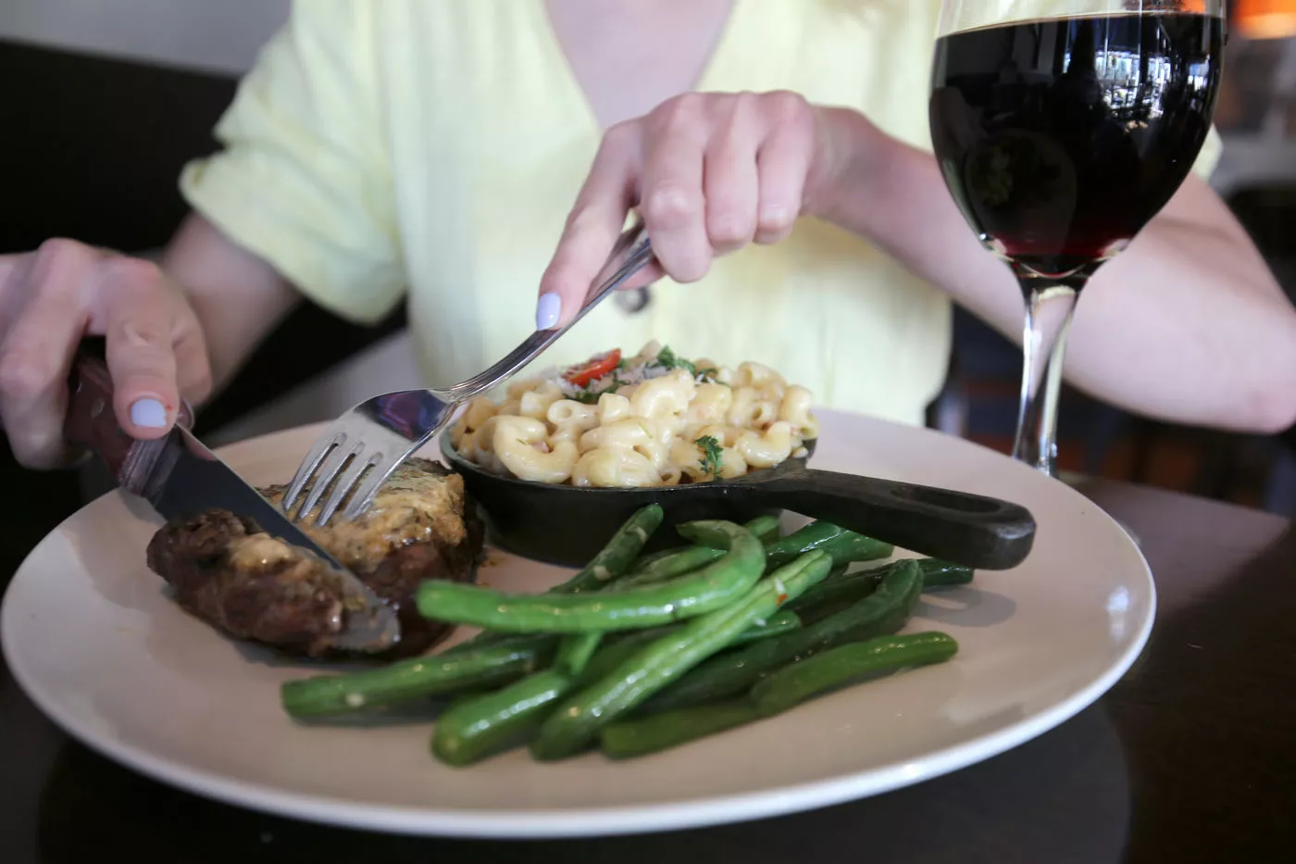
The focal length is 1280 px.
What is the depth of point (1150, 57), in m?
0.376
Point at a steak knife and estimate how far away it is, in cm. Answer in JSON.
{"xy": [204, 491], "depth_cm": 38.4}
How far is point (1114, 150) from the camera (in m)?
0.388
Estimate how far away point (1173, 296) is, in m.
0.576
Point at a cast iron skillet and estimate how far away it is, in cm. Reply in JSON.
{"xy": [747, 497], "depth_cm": 38.5}
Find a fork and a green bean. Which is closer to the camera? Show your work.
Fork: pixel (424, 411), depth ≈ 41.5 cm
Green bean: pixel (778, 693), depth ≈ 30.7 cm
Compare the depths: 30.7 < 41.5
Closer: green bean
